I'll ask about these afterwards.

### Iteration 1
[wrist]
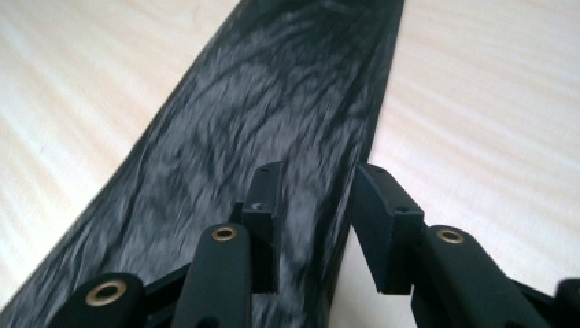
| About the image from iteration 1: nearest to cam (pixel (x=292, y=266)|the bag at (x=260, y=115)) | pixel (x=292, y=266) |
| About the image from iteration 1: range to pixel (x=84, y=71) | 19.2cm |

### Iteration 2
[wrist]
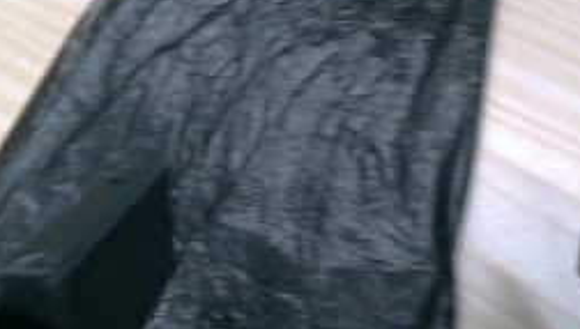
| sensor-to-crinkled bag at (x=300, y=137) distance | 13.4cm |
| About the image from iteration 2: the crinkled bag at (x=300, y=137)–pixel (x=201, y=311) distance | 5.0cm |

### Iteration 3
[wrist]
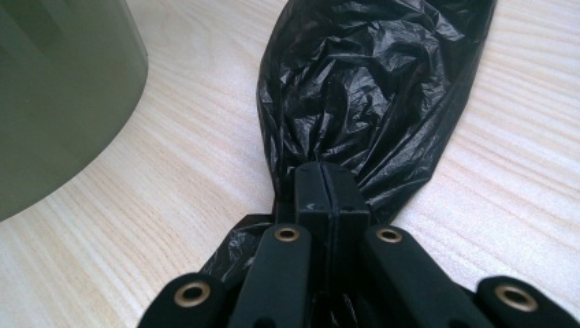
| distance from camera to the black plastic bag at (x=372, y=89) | 12.4cm |
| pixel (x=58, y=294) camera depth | 10.2cm |
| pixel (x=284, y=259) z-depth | 6.0cm |
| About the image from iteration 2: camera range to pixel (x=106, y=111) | 14.2cm |
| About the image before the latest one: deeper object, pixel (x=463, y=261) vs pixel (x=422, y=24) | pixel (x=422, y=24) |
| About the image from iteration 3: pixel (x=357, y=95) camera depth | 12.2cm |
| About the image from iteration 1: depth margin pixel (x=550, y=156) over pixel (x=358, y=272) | 2.7cm |
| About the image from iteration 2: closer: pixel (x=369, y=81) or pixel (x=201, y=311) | pixel (x=201, y=311) |
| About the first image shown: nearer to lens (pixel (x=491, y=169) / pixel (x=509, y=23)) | pixel (x=491, y=169) |
